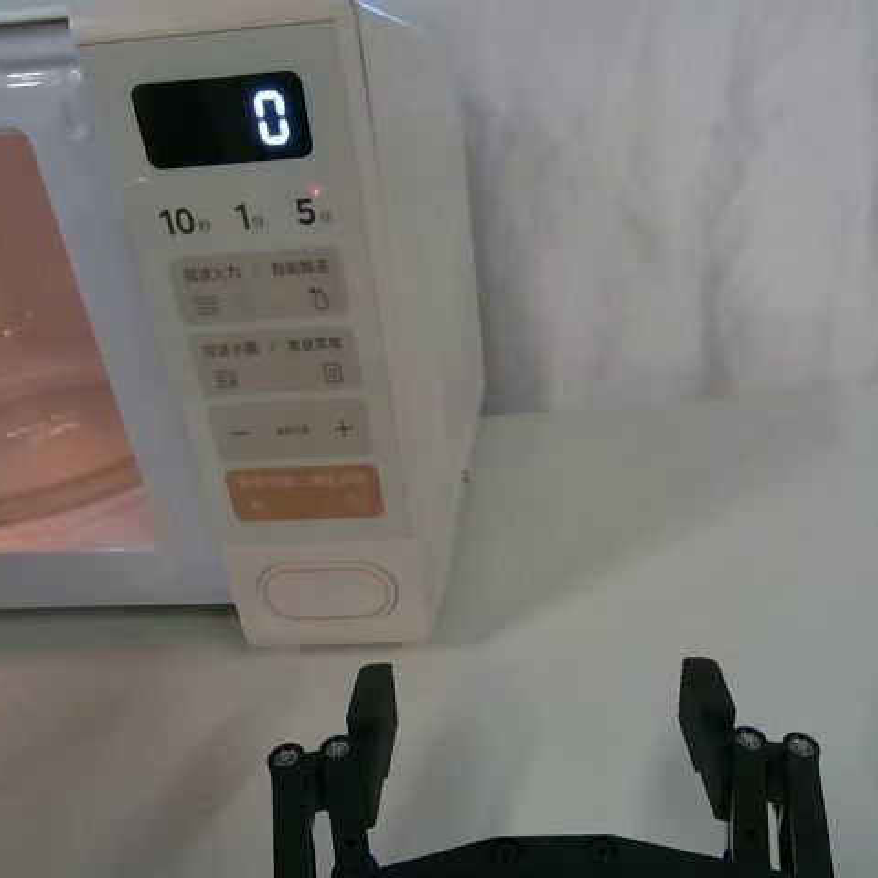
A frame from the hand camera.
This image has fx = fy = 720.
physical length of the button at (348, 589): 5.6 cm.
